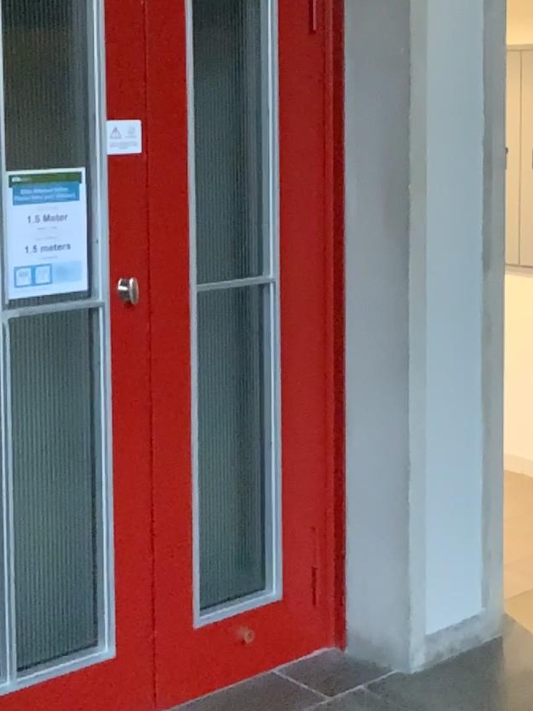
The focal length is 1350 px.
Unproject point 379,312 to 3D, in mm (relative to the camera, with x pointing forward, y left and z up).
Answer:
(3704, -309, 118)

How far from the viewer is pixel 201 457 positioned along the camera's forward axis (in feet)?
11.8

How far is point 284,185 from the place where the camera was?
3.62 metres

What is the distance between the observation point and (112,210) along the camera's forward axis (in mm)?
3272

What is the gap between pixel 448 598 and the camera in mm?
3860

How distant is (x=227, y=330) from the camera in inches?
142

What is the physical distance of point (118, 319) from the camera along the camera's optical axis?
3.32m

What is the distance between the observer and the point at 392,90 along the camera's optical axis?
11.7 feet

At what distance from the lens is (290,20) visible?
353 centimetres

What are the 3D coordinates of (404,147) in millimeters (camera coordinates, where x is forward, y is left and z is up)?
(3596, -372, 558)

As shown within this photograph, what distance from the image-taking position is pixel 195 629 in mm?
3643
